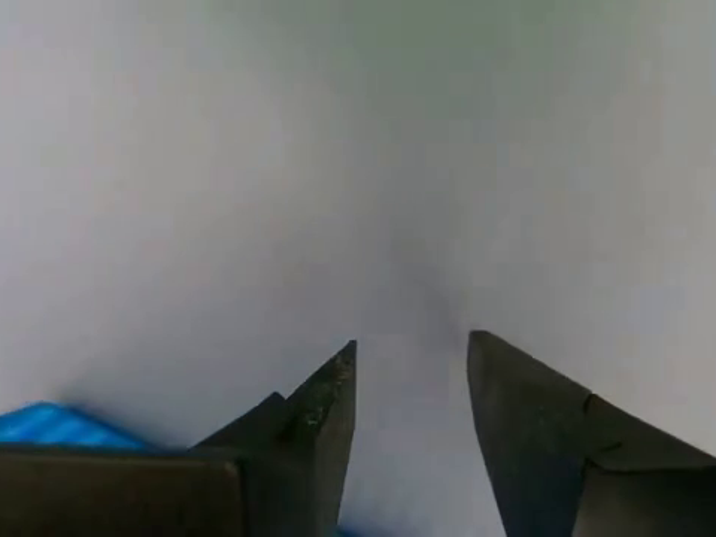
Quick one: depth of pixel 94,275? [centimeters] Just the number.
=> 12.3
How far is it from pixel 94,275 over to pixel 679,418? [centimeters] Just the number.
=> 14.9
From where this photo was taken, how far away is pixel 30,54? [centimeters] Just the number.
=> 11.0
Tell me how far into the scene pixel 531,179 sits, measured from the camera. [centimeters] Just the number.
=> 10.4
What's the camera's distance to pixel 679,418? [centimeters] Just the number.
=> 11.4
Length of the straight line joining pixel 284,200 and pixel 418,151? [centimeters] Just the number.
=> 3.2
